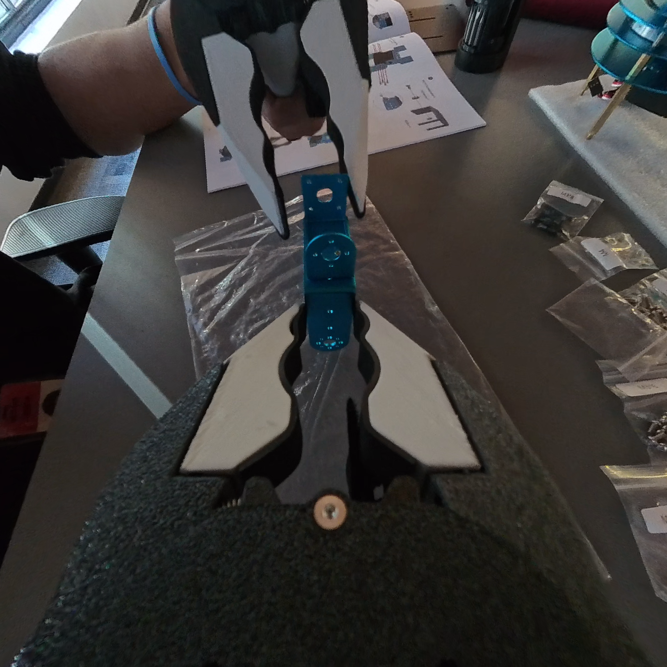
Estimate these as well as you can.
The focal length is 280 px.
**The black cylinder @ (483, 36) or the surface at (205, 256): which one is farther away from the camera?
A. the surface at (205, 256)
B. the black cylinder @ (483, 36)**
B

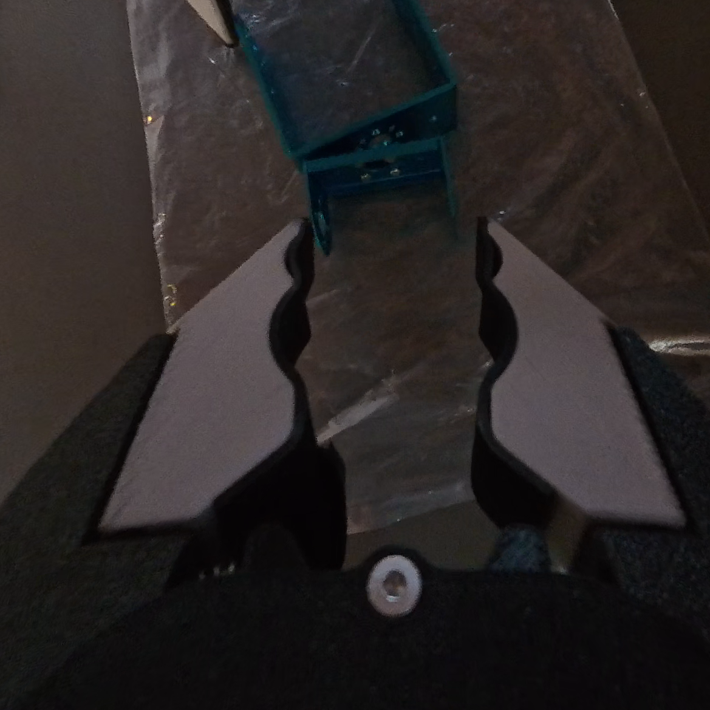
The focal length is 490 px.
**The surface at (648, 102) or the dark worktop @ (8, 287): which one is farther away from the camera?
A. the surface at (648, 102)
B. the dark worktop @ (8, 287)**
B

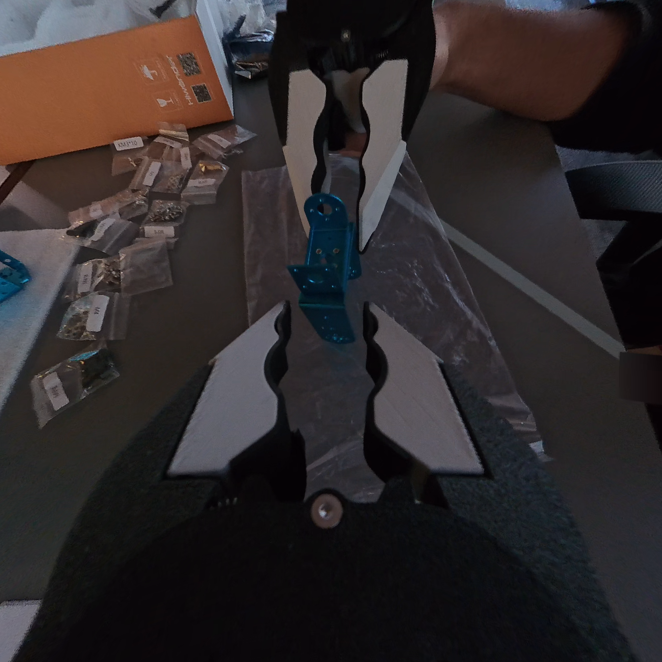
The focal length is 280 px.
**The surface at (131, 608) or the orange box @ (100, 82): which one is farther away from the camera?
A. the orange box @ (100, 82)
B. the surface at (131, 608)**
A

